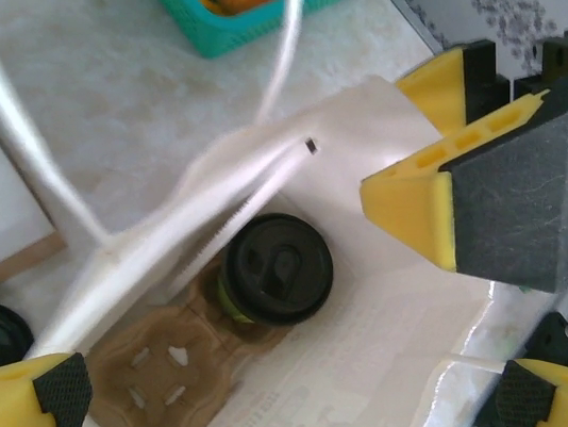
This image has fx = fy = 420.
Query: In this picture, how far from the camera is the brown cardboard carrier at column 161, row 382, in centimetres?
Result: 37.3 cm
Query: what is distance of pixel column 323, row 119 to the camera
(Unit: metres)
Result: 0.229 m
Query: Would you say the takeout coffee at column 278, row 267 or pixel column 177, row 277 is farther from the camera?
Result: pixel column 177, row 277
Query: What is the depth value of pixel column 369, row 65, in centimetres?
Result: 56.8 cm
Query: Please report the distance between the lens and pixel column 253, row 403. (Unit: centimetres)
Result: 30.9 cm
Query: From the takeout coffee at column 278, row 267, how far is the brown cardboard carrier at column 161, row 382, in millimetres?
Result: 167 mm
